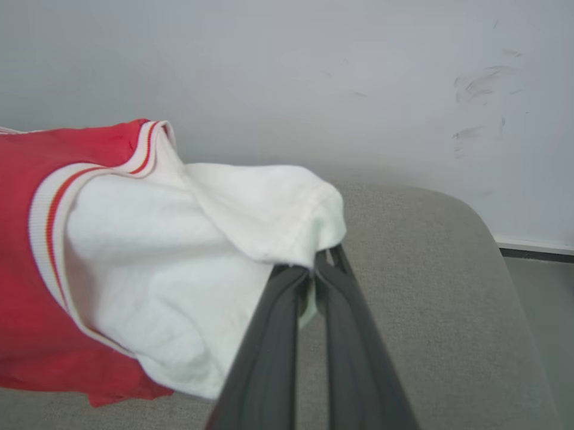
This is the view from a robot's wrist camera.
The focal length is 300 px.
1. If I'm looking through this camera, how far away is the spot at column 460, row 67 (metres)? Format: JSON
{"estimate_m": 0.427}
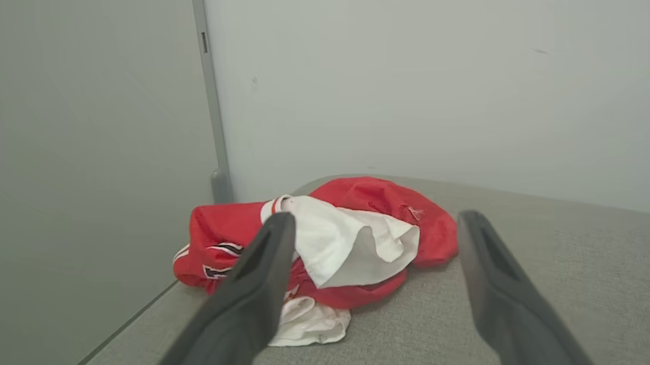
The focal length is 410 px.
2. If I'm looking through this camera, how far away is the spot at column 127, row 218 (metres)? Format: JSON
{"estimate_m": 0.752}
